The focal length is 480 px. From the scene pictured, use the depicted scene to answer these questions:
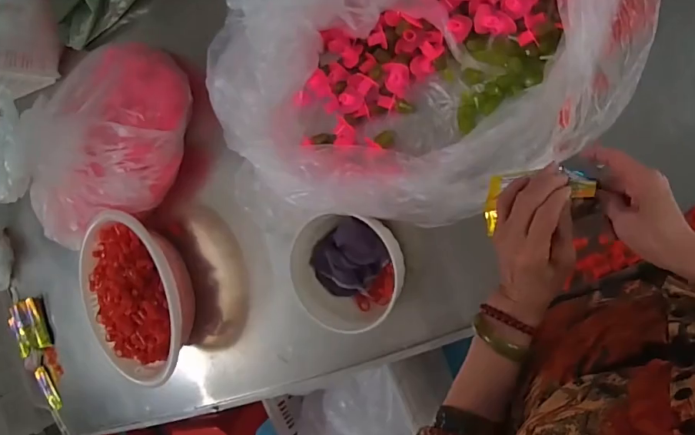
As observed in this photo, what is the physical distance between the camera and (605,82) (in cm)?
46.7

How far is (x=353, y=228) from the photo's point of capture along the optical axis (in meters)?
0.660

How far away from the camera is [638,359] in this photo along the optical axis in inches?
12.92

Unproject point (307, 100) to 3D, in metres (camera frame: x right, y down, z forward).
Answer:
(-0.064, -0.166, 0.682)

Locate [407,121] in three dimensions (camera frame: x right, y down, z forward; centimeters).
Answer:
(8.0, -13.0, 64.2)

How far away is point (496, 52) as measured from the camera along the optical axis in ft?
1.870

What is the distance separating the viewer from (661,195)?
0.345m

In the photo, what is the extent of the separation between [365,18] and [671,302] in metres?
0.470

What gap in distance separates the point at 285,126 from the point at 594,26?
1.326 ft

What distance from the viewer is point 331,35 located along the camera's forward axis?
2.081ft

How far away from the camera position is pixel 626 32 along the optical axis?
1.419ft

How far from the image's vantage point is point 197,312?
867 millimetres

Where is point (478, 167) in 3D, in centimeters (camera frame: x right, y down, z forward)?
(16.7, -6.5, 58.9)

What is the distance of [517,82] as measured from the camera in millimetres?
557
